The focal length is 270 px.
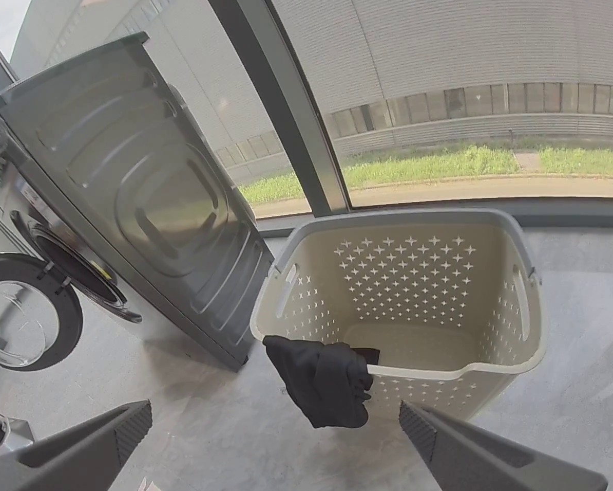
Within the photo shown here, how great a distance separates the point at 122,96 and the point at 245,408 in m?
0.795

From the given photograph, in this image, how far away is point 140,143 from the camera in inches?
18.03

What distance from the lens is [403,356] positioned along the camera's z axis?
58.3cm

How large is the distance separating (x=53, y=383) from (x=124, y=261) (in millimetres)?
1372

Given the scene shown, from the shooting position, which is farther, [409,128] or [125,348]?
[125,348]

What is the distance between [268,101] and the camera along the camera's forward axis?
630 mm

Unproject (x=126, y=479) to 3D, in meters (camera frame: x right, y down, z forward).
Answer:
(-0.533, 0.716, 0.514)

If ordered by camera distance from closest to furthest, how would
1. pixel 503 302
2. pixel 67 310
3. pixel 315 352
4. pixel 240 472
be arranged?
pixel 315 352 < pixel 503 302 < pixel 240 472 < pixel 67 310

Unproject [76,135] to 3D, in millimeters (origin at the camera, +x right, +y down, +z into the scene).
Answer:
(-384, -201, 340)

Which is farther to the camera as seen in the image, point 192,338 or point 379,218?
point 192,338

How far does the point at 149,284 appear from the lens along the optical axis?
1.522 feet

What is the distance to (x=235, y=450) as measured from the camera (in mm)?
538

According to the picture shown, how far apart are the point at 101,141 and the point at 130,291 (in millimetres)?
297

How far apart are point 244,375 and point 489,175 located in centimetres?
92.4

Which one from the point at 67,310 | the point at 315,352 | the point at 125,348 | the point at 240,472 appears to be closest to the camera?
the point at 315,352

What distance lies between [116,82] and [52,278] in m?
0.633

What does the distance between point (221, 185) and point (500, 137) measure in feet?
2.483

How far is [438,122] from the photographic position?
2.169 ft

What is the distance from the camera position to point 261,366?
707mm

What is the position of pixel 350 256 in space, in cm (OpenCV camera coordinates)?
(8.9, 2.1, 53.6)

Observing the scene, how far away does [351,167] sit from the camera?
33.57 inches

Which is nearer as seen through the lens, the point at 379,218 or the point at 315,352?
the point at 315,352

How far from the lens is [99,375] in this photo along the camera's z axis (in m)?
0.890
